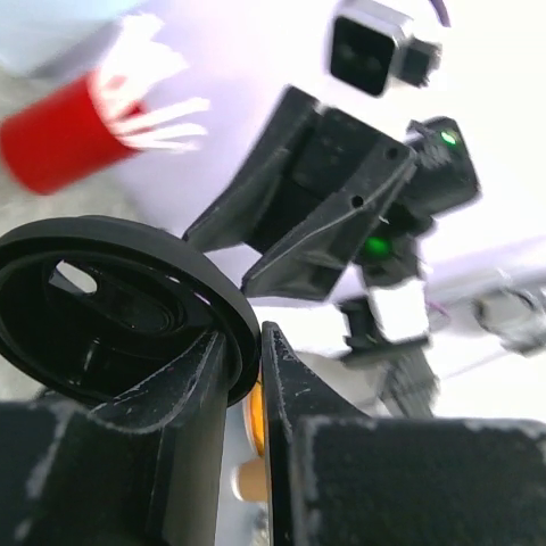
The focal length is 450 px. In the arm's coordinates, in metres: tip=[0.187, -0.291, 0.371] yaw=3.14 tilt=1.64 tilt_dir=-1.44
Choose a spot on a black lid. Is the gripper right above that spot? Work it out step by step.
Black lid: pixel (112, 305)
Where the gripper would land: (116, 371)
Gap right in the image ≈ -0.022 m
Gap up in the image ≈ 0.010 m
Image right, in the arm's axes = (cos(yaw), sin(yaw)) = (cos(3.14), sin(3.14)) = (-1.000, 0.002)
Image up, in the arm's axes = (-sin(yaw), cos(yaw)) = (-0.002, -1.000)
Move = gap right × image right + gap up × image up = -0.022 × (-1.000, 0.002) + 0.010 × (-0.002, -1.000) = (0.022, -0.010) m
New position = tip + move = (0.187, -0.291) + (0.022, -0.010) = (0.209, -0.301) m
Length of the move = √(0.022² + (-0.010)²) = 0.024 m
Lined up (within 0.02 m)? 0.024 ≥ 0.02, so no
